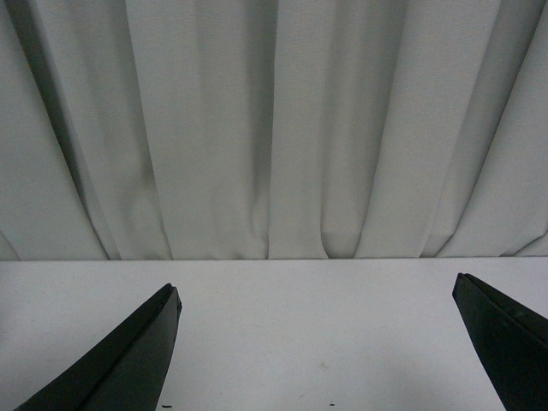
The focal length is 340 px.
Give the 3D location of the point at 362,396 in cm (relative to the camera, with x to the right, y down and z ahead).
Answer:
(8.7, 18.3, 33.2)

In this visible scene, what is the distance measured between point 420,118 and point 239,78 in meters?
0.19

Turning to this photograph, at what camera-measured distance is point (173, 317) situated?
0.09 meters

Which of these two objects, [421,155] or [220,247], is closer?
[421,155]

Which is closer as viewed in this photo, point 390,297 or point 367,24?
point 367,24

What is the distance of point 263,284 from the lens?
0.47m

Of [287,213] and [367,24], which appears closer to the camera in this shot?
[367,24]

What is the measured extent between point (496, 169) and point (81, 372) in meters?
0.44

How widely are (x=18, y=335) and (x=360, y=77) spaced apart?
1.613 feet

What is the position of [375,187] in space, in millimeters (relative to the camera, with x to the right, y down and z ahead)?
(120, -26, 404)

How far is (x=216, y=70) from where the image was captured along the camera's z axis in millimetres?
334

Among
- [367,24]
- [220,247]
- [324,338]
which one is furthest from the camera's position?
[220,247]

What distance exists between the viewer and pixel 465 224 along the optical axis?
448mm

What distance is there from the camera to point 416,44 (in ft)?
1.01

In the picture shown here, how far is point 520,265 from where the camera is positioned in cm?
48.6

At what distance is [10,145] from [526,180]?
598 millimetres

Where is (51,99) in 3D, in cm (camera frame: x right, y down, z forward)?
(-24.6, -12.1, 37.3)

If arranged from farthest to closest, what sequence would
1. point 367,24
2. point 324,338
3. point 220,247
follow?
point 220,247 > point 324,338 > point 367,24

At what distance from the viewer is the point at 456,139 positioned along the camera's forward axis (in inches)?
14.17

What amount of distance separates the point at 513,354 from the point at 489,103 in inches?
14.24

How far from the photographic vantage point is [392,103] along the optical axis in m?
0.34

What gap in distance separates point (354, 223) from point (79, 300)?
38.0 cm

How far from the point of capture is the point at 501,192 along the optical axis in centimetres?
40.8
